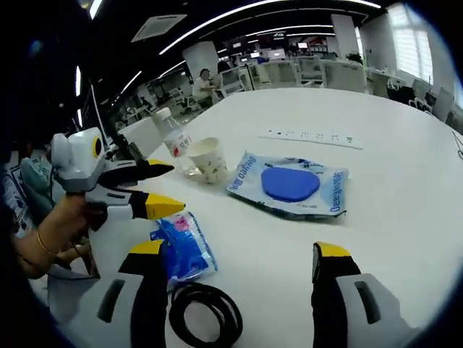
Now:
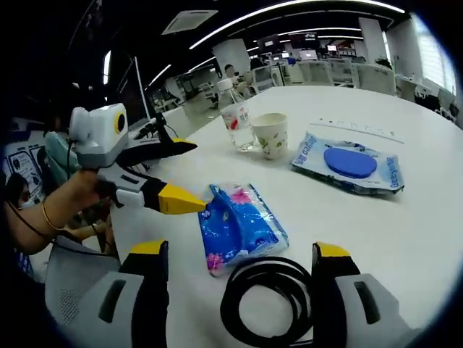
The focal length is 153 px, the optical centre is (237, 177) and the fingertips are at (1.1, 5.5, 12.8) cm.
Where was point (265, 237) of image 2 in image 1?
[198, 262]
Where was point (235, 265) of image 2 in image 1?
[175, 285]
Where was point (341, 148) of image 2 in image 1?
[281, 167]
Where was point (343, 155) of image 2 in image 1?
[280, 176]
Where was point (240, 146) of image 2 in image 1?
[186, 170]
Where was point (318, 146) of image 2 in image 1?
[257, 166]
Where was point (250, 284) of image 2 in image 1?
[190, 300]
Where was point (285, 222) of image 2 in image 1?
[216, 249]
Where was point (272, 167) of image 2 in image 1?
[211, 192]
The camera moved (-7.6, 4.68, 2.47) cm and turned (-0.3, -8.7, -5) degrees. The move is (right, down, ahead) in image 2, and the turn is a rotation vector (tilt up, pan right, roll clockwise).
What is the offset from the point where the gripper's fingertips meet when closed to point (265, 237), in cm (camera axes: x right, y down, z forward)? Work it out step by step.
Same point in image 1: (198, 262)
Lens distortion: too large to triangulate
Depth ≈ 18.3 cm
Right of the camera ≈ 3.5 cm
Down from the camera ≈ 7.7 cm
Offset = (right, down, depth) - fingertips = (3.5, 7.7, 18.3) - (1.1, 5.5, 12.8) = (2.4, 2.2, 5.5) cm
Would closing now pinch that exact spot? no
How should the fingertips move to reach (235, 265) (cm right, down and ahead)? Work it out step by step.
Same point in image 1: (175, 285)
Lens distortion: too large to triangulate
Depth ≈ 15.5 cm
Right of the camera ≈ -0.3 cm
Down from the camera ≈ 10.2 cm
Offset = (right, down, depth) - fingertips = (-0.3, 10.2, 15.5) - (1.1, 5.5, 12.8) = (-1.4, 4.7, 2.7) cm
Would closing now pinch that exact spot? no
